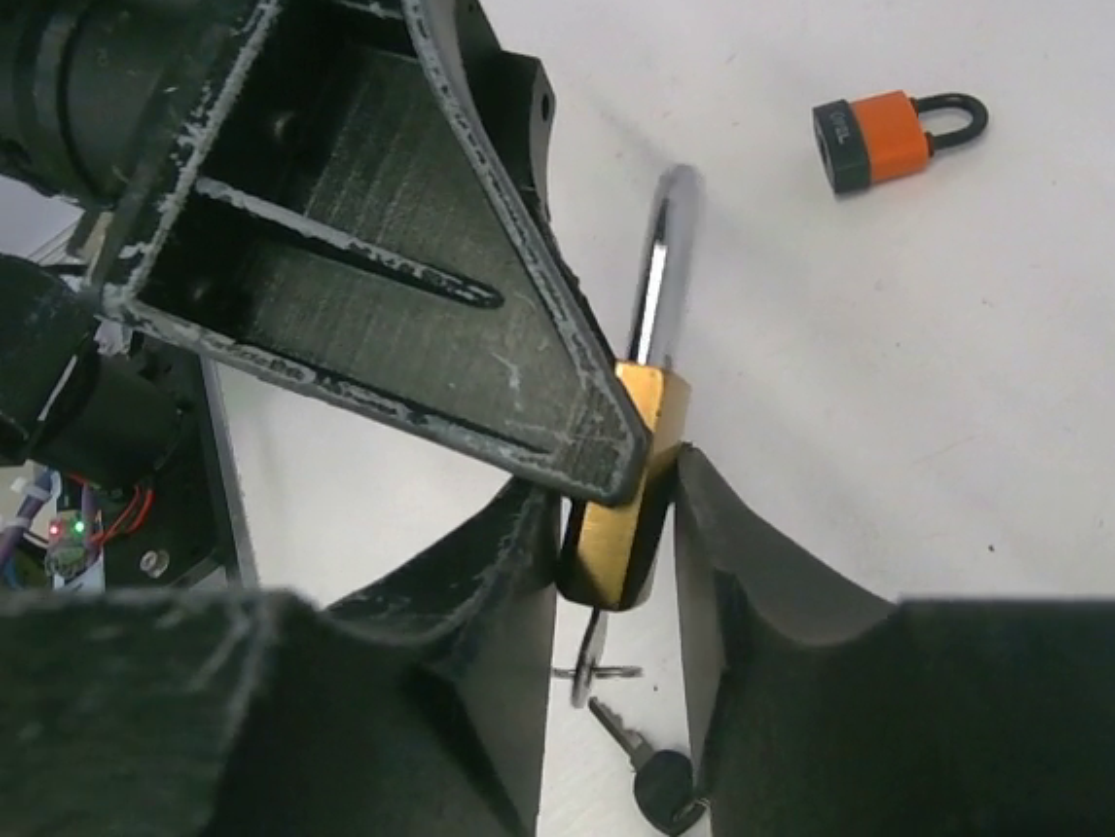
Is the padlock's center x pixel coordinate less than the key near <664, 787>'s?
no
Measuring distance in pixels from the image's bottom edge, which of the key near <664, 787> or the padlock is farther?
the padlock
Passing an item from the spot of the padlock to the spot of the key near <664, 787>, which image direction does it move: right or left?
left
